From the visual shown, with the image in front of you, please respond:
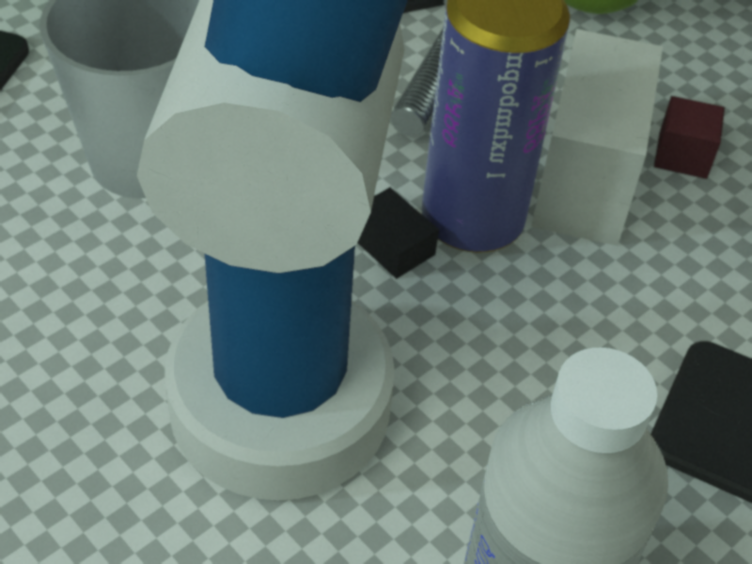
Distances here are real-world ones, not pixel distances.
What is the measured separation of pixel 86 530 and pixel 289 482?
0.280ft

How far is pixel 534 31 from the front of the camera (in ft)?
1.663

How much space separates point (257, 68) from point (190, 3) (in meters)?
0.246

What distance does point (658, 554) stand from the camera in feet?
1.655

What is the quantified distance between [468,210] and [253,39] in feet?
0.797

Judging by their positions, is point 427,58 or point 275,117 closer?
point 275,117

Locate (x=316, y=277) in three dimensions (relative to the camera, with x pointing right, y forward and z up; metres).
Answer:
(-0.021, 0.434, 0.002)

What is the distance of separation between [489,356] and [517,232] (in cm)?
7.2

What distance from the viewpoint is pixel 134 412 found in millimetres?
535

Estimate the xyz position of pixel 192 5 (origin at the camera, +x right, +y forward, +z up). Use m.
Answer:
(-0.088, 0.586, 0.133)

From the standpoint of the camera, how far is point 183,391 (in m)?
0.501

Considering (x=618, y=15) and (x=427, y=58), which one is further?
(x=618, y=15)

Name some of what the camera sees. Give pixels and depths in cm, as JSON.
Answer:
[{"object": "bottle", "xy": [574, 471], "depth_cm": 37.6}, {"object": "block", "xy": [599, 137], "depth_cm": 57.2}]

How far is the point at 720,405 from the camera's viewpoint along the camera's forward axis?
21.44 inches

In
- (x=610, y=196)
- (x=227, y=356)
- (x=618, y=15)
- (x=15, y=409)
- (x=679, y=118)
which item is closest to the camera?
(x=227, y=356)

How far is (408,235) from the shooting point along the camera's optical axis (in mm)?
586

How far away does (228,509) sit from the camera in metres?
0.507

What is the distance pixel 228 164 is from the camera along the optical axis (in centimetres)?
37.1
